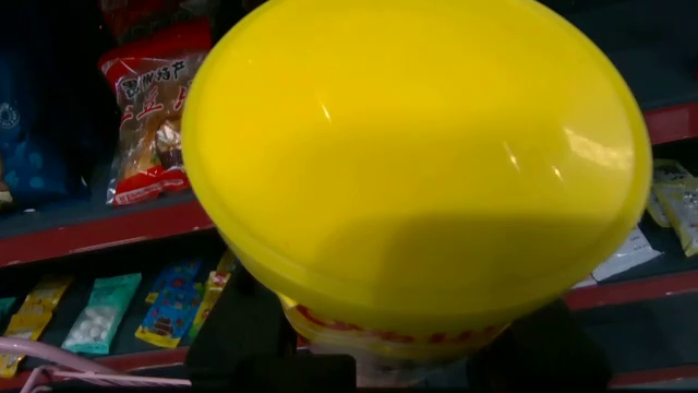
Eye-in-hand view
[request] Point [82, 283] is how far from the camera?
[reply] Approximately 105.1cm
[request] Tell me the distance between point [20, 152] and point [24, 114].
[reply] Approximately 6.0cm
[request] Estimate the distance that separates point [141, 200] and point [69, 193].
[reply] Approximately 16.0cm
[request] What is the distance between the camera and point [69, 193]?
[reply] Approximately 55.6cm
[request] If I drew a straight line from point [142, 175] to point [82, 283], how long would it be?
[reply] Approximately 81.7cm
